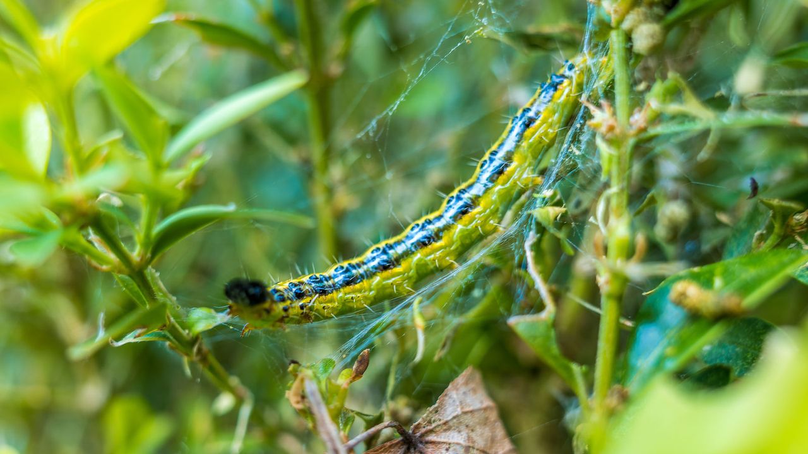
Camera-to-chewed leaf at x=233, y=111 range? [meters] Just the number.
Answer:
0.067
